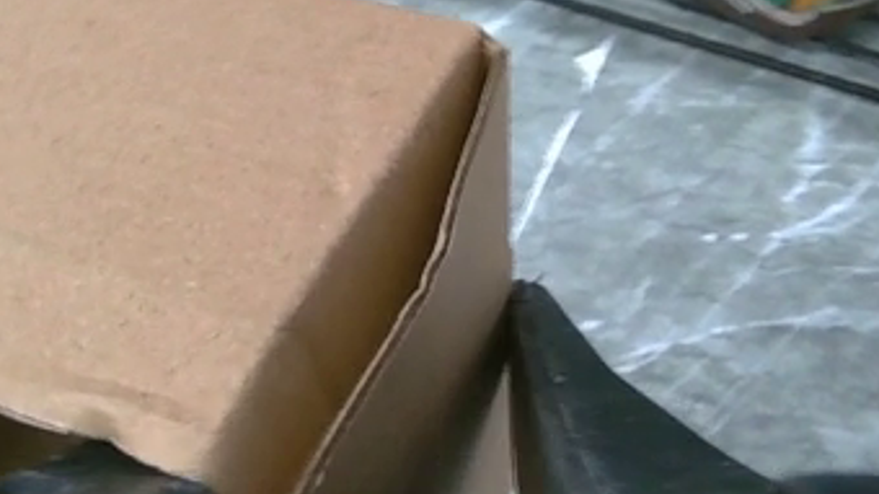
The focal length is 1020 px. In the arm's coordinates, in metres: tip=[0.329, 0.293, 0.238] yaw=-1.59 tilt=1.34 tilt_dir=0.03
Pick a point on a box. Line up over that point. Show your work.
Box: at (171, 210)
Going straight down, the gripper lands at: (422, 306)
Offset right in the picture ≈ -0.011 m
Offset up in the picture ≈ -0.008 m (measured in the arm's xy plane; from this camera angle, the point appears above the landing spot)
Picture right, in the arm's axes = (cos(yaw), sin(yaw)) = (cos(-1.59), sin(-1.59)) = (-0.019, -1.000)
Picture up, in the arm's axes = (-sin(yaw), cos(yaw)) = (1.000, -0.019)
Move = offset right · picture right + offset up · picture up = -0.011 · (-0.019, -1.000) + (-0.008) · (1.000, -0.019) = (-0.008, 0.011) m
Target = tip + move = (0.329, 0.293) + (-0.008, 0.011) = (0.321, 0.304) m
Length of the move = √((-0.008)² + 0.011²) = 0.014 m
Lined up to begin with (within 0.02 m)? 0.014 < 0.02, so yes
